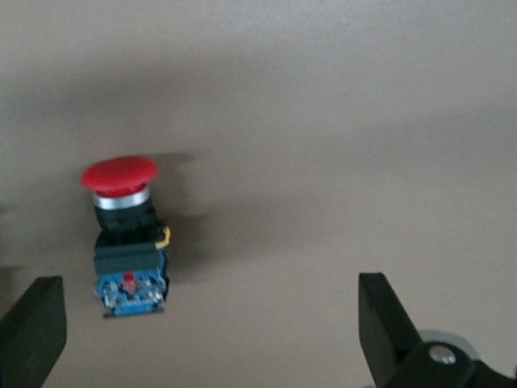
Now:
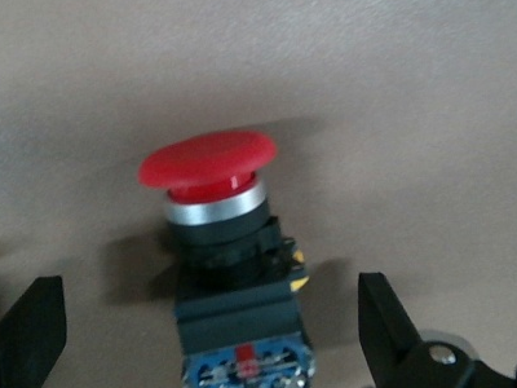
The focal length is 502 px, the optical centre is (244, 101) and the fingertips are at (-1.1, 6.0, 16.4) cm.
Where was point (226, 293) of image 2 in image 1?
[121, 245]
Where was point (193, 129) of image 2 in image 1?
[116, 153]
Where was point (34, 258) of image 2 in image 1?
[19, 217]
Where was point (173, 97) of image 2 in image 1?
[106, 133]
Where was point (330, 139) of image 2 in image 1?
[195, 166]
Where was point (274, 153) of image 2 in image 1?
[158, 173]
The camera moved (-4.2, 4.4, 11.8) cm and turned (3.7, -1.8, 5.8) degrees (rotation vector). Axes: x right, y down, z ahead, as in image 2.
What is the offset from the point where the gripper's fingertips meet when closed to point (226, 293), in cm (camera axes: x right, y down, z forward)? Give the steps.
Match in image 1: (121, 245)
Lens distortion: small
With the camera's turn undone = (121, 245) rotated by (-3.7, 1.8, -5.8) degrees = (152, 291)
Shift in x = 152 - 226 = -74 px
Pixels from centre = 152 - 244 = -92 px
Depth = (focal length × move right - pixels from centre × move ahead) / shift = (502 × (-4.2) - (-92) × 11.8) / (-74) = (-2108.4 - (-1085.6)) / (-74) = -1022.8 / (-74) = 13.8 cm
Right of the camera = (x - centre x) × depth / focal length = (226 - 244) × 13.8 / 502 = -0.5 cm
Down from the camera = (y - centre y) × depth / focal length = (293 - 101) × 13.8 / 502 = 5.3 cm
Offset = (right, down, depth) - fingertips = (-0.5, 5.3, 13.8) - (-1.1, 6.0, 16.4) = (0.6, -0.7, -2.6) cm
Between the fingers? yes
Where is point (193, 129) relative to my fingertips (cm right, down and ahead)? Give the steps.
Match in image 1: (116, 153)
Lens distortion: small
With the camera's turn undone = (116, 153) rotated by (-3.7, 1.8, -5.8) degrees = (139, 197)
Shift in y = 197 - 129 = 68 px
Pixels from centre = 197 - 101 = 96 px
Depth = (focal length × move down - pixels from centre × move ahead) / shift = (502 × 4.4 - 96 × 11.8) / 68 = (2208.8 - 1132.8) / 68 = 1076 / 68 = 15.8 cm
Right of the camera = (x - centre x) × depth / focal length = (193 - 244) × 15.8 / 502 = -1.6 cm
Down from the camera = (y - centre y) × depth / focal length = (129 - 101) × 15.8 / 502 = 0.9 cm
Offset = (right, down, depth) - fingertips = (-1.6, 0.9, 15.8) - (-1.1, 6.0, 16.4) = (-0.5, -5.1, -0.6) cm
Between the fingers? no
